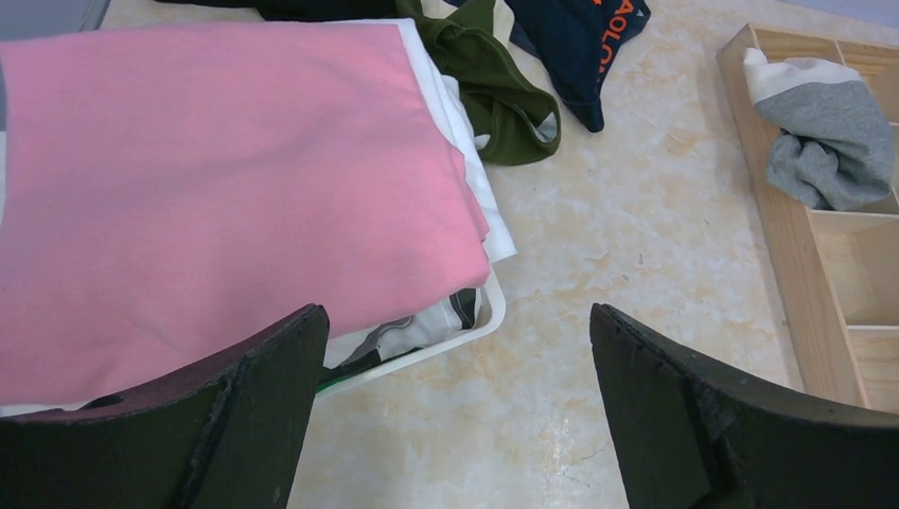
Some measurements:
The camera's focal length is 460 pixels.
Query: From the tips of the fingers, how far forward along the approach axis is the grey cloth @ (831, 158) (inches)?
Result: 9.7 inches
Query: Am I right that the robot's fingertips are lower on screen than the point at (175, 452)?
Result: no
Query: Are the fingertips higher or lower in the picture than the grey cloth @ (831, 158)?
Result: lower
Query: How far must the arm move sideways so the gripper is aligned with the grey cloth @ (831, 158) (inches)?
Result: 13.2 inches right
